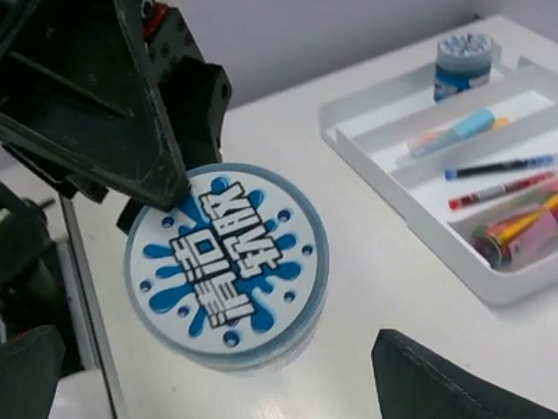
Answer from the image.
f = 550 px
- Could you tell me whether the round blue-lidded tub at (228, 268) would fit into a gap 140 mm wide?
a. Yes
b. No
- a.
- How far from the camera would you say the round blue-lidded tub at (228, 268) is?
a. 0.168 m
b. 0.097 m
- a.
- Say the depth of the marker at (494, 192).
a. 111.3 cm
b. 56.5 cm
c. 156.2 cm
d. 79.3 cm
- b.
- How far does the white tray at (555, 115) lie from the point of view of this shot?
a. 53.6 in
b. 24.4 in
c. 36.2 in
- b.
